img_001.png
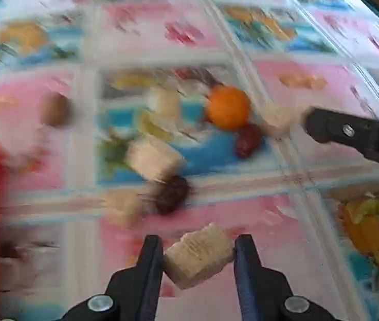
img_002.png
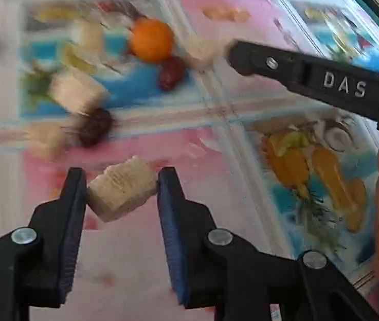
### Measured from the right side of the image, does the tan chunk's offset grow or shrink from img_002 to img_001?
shrink

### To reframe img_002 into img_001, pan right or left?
left

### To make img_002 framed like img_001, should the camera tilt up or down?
up

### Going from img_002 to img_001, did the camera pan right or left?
left

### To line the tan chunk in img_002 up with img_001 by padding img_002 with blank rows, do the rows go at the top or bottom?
top

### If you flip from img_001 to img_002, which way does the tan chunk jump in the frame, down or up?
up

